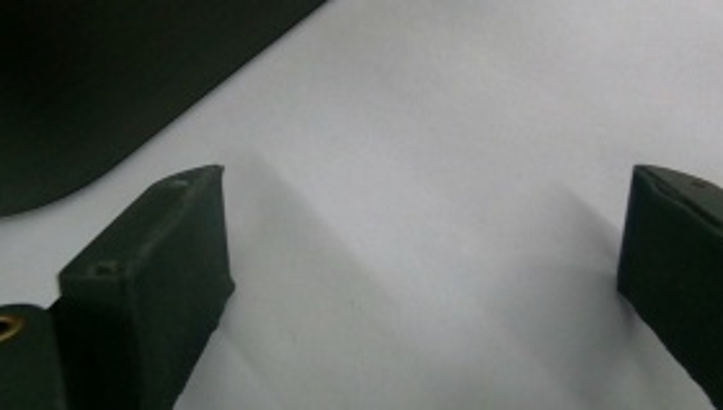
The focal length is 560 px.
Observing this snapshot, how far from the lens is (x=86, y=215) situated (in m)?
0.107

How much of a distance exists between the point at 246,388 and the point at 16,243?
52 millimetres

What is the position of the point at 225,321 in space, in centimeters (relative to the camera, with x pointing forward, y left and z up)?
(10.3, 2.4, -2.1)

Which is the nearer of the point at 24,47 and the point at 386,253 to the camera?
the point at 24,47

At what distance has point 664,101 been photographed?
11.4 cm

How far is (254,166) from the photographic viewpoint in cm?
11.4

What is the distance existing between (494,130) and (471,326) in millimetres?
40

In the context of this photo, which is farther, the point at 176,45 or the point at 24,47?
the point at 176,45

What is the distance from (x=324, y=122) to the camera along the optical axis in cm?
11.6

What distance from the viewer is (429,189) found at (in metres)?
0.110

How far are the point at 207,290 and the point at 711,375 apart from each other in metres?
0.068

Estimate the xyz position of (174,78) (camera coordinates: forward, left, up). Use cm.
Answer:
(10.6, 3.6, 2.4)

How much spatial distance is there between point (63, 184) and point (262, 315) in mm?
46

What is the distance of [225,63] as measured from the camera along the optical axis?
115 millimetres

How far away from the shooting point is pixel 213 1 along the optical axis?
0.100 metres

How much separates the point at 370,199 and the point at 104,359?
58 millimetres

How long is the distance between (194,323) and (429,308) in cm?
4.2

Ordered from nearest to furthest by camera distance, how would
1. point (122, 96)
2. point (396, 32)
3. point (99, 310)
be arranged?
point (99, 310), point (122, 96), point (396, 32)

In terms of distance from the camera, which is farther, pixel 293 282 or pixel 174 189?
pixel 293 282

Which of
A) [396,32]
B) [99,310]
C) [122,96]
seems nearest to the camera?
[99,310]

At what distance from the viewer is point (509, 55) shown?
12.0 centimetres

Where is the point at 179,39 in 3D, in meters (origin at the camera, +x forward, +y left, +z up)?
(0.100, 0.033, 0.030)

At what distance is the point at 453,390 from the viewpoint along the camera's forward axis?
9.7 cm
